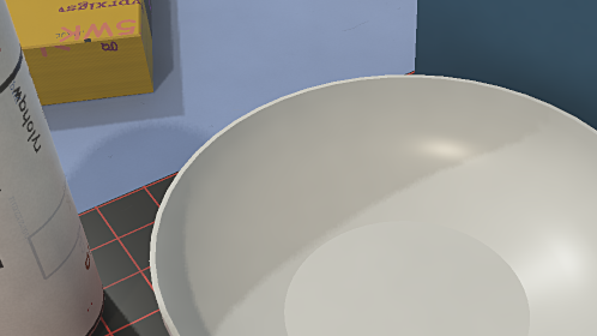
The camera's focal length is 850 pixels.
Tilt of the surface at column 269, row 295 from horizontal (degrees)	23
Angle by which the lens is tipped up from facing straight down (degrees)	50
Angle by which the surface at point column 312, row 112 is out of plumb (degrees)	9
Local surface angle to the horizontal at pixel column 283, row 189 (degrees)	36
